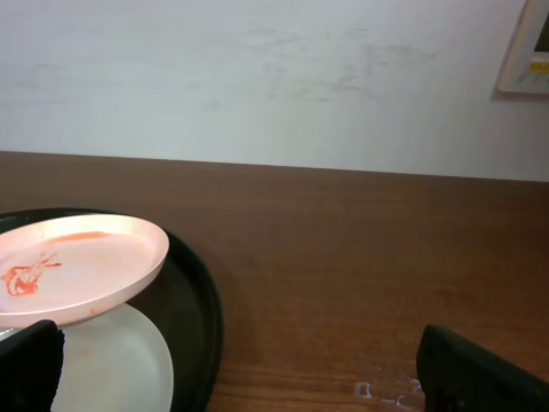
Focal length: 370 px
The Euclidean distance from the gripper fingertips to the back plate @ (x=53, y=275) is 29.8 centimeters.
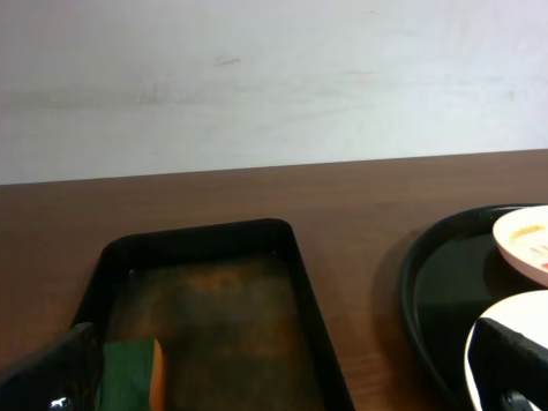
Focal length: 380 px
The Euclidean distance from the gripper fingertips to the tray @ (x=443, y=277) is 31.6 centimeters.
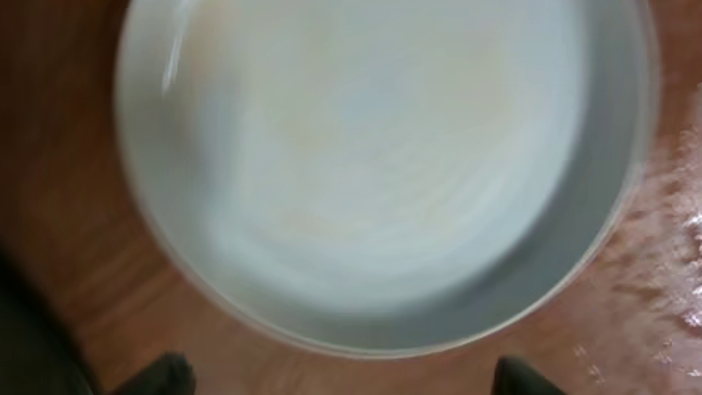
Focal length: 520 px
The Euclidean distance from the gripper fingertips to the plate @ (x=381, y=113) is 13.2 centimeters.
